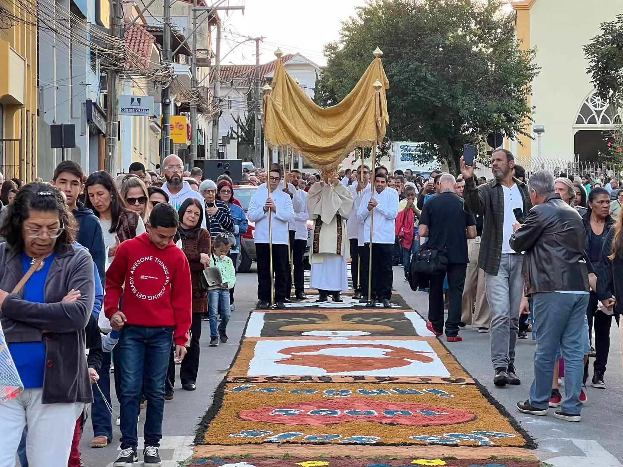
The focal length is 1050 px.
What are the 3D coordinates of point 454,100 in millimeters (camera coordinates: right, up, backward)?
(5949, 5519, -43615)

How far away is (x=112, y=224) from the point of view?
307 inches

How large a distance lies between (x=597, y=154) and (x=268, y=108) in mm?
40984

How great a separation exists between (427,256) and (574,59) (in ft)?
143

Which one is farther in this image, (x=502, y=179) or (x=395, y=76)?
(x=395, y=76)

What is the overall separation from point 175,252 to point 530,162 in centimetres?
4036

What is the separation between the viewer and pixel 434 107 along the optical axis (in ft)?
144

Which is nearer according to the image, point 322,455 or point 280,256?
point 322,455

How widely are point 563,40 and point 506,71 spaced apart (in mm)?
10557

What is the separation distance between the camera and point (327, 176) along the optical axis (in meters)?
16.6

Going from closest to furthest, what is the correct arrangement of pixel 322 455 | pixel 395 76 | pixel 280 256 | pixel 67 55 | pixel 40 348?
1. pixel 40 348
2. pixel 322 455
3. pixel 280 256
4. pixel 67 55
5. pixel 395 76

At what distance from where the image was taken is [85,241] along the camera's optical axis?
689 centimetres

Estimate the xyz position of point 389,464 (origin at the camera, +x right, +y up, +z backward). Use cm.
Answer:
(49, -145, -658)

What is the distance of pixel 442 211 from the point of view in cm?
1260

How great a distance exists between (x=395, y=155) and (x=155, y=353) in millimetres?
36879

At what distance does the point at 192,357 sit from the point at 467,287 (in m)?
5.06

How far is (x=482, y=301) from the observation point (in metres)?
13.3

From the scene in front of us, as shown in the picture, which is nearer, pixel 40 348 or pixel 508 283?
pixel 40 348

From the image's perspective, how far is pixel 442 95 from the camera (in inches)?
1704

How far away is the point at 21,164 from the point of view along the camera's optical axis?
27.1 m

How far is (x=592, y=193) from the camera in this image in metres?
9.41

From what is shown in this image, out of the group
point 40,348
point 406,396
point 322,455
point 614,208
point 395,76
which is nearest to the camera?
point 40,348

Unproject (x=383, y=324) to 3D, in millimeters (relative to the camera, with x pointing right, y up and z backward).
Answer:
(946, -1209, -13888)
